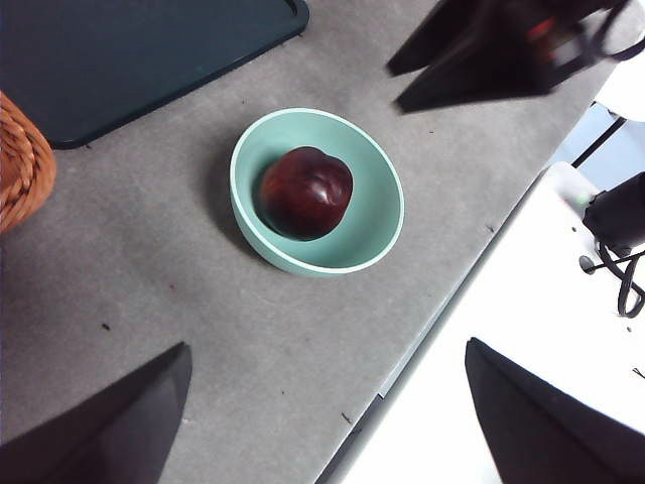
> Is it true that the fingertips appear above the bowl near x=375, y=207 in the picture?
no
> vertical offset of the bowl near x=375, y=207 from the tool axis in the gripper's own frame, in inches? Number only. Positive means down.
0.9
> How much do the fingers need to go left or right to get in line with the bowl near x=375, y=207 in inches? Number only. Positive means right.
1.3
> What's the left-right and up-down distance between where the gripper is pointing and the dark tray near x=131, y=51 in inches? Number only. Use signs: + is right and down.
[-5.8, -3.3]
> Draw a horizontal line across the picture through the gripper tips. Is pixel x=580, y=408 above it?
no
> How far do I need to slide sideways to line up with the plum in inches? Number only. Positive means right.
-0.6
